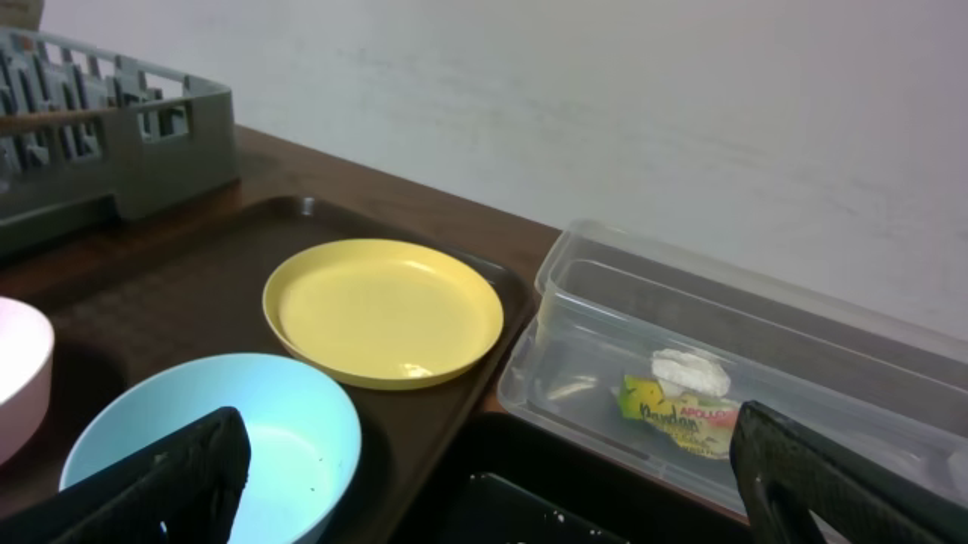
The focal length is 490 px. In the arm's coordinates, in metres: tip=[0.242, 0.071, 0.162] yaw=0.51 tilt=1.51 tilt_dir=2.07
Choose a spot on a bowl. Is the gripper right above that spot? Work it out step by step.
Bowl: at (24, 325)
Spot straight below the gripper: below the picture
Gap right in the picture ≈ -0.230 m
Gap up in the picture ≈ 0.146 m
Picture right, in the arm's axes = (cos(yaw), sin(yaw)) = (cos(0.51), sin(0.51)) = (0.873, 0.488)
Picture up, in the arm's axes = (-sin(yaw), cos(yaw)) = (-0.488, 0.873)
Move = gap right × picture right + gap up × picture up = -0.230 × (0.873, 0.488) + 0.146 × (-0.488, 0.873) = (-0.272, 0.015) m
Target = tip + move = (0.242, 0.071) + (-0.272, 0.015) = (-0.030, 0.086) m
Length of the move = √((-0.272)² + 0.015²) = 0.272 m
Lined up (within 0.02 m)? 0.272 ≥ 0.02, so no
